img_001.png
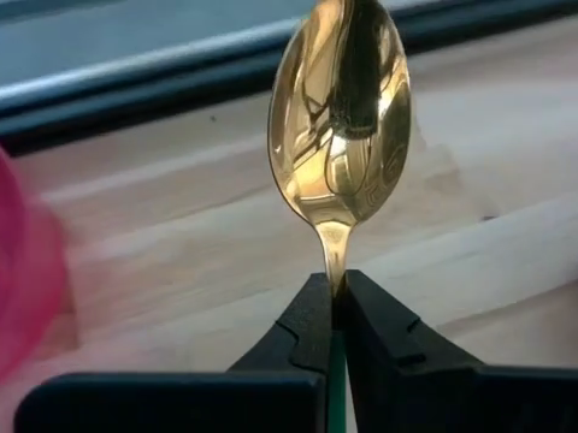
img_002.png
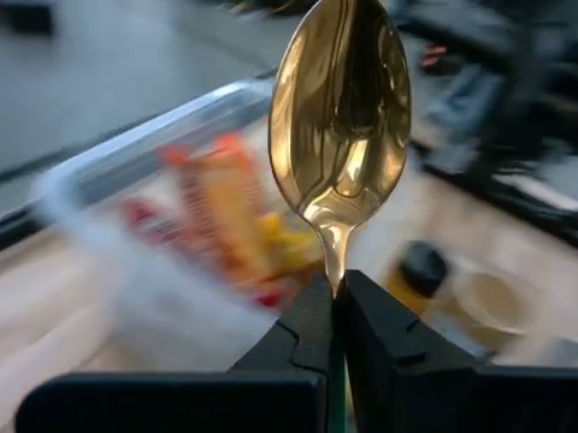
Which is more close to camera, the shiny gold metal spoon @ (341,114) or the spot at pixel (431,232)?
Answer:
The shiny gold metal spoon @ (341,114)
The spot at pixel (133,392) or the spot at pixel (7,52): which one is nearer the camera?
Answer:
The spot at pixel (133,392)
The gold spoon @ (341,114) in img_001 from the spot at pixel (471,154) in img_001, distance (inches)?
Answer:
4.1 inches
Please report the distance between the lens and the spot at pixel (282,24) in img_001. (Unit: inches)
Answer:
7.8 inches
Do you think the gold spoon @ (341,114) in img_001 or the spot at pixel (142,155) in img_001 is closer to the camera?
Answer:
The gold spoon @ (341,114) in img_001
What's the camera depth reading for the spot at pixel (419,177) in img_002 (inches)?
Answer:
24.4 inches
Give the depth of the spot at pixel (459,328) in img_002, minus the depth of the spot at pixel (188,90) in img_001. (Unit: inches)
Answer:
4.1 inches
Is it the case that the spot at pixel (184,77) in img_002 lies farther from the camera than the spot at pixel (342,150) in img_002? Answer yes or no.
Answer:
Yes
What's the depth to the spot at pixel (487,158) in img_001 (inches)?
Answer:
7.1 inches
